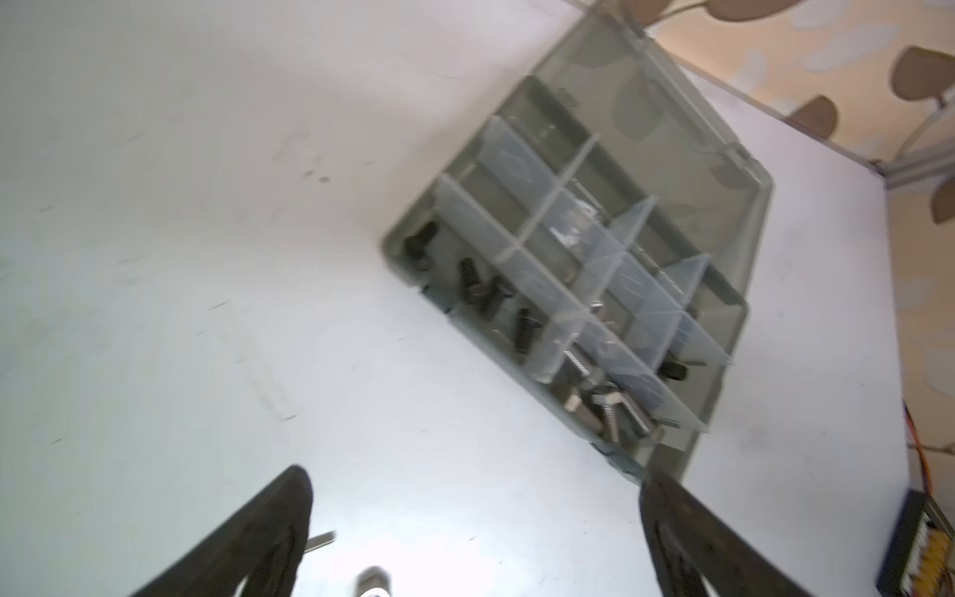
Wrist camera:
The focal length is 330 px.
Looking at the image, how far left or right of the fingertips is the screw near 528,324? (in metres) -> Right 0.047 meters
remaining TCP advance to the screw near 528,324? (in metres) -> About 0.180 meters
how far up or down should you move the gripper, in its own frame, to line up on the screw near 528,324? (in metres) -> Down 0.057 meters
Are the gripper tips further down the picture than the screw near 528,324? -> Yes
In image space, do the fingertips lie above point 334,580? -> Yes
